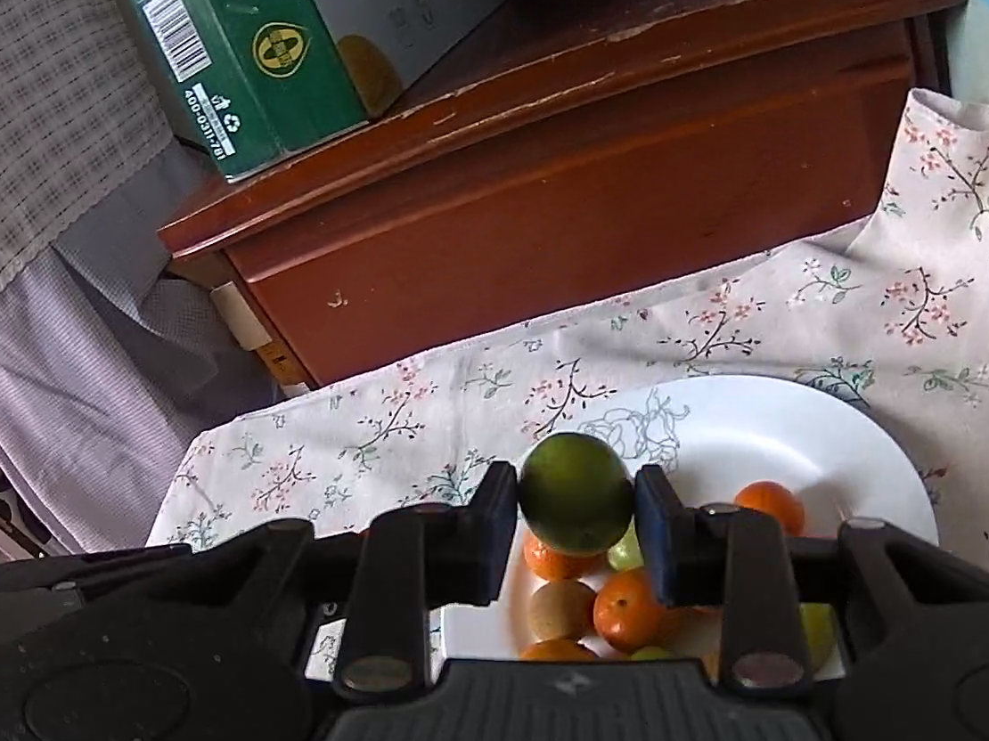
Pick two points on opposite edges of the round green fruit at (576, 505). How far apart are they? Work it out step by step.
Real size ~ 2.7 cm
Opposite edges: (576, 433), (576, 556)
Apparent size = 556 - 433 = 123 px
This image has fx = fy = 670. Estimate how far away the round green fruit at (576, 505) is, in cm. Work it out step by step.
Distance from the camera = focal length * real size / apparent size = 670 * 2.7 / 123 = 14.7 cm
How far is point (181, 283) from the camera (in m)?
0.571
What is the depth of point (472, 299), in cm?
40.9
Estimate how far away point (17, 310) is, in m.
0.471
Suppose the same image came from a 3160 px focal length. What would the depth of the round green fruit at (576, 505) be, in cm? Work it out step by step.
Distance from the camera = focal length * real size / apparent size = 3160 * 2.7 / 123 = 69.4 cm
